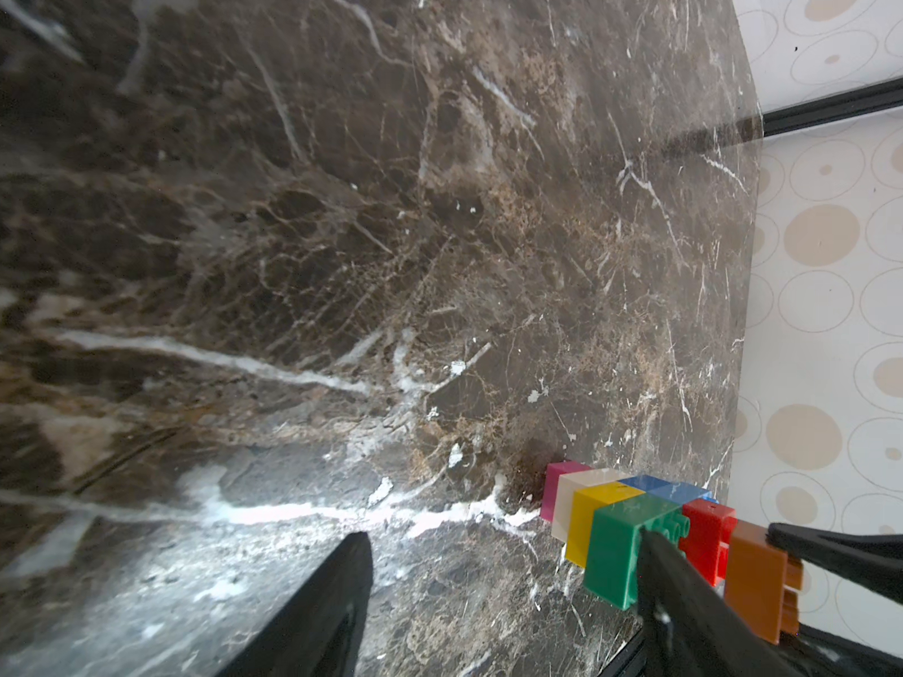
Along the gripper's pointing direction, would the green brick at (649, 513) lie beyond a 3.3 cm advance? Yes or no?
yes
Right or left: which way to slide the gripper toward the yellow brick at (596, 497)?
right
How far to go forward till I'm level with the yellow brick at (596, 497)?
6.8 cm
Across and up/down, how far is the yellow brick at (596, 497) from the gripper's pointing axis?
right: 4.5 cm / down: 5.8 cm
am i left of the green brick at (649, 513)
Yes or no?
yes
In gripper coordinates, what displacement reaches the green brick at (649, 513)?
right: 6.7 cm / down: 5.8 cm / forward: 5.9 cm
